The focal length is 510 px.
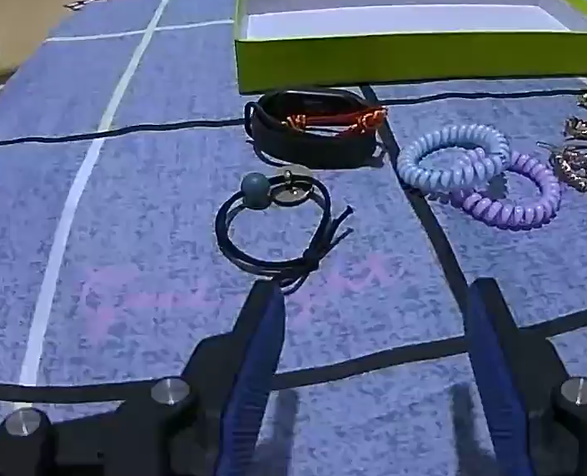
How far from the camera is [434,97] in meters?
0.281

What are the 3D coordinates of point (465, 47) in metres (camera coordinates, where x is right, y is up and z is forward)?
(0.104, 0.116, 0.286)

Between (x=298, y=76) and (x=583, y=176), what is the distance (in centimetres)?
17.2

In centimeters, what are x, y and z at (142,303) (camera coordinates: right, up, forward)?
(-5.6, -2.5, 18.5)

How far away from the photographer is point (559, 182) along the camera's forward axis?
21.2 centimetres

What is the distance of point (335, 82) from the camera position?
0.982 ft

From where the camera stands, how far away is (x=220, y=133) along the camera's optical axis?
26.8cm

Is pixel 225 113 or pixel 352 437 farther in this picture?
pixel 225 113

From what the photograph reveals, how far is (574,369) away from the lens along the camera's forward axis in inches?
5.77

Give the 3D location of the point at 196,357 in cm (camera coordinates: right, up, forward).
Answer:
(-1.9, -2.3, 9.5)

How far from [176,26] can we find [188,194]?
236 millimetres

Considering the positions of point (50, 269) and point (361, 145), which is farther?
point (361, 145)

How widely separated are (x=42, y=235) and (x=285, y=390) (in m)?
0.133

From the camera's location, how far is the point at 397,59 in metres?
0.290

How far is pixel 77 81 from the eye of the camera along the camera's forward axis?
33.1 centimetres

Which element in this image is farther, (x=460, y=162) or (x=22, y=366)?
(x=460, y=162)

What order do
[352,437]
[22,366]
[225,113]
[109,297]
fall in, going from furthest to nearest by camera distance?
[225,113]
[109,297]
[22,366]
[352,437]

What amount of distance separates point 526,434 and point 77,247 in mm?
188

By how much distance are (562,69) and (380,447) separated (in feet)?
0.932

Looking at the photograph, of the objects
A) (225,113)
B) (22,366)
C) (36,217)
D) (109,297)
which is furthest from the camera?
(225,113)

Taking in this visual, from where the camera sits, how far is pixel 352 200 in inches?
8.68

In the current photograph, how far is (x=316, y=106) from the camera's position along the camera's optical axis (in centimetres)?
26.4

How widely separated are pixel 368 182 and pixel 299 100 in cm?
6.6
